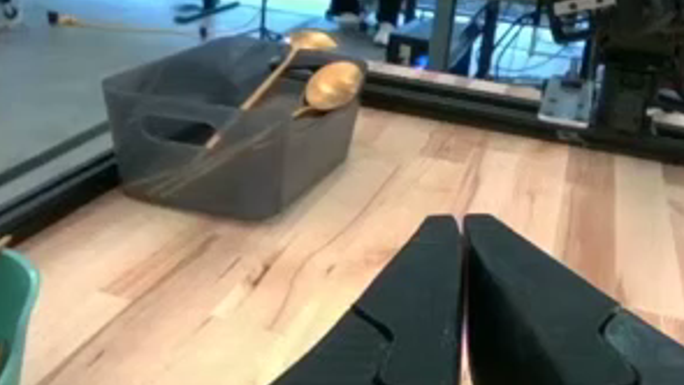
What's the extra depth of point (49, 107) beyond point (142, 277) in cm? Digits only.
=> 263.7
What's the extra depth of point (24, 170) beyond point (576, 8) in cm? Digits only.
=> 200.6
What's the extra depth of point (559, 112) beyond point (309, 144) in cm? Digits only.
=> 19.7
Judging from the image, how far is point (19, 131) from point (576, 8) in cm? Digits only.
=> 268.5
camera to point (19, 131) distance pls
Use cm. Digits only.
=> 286.8
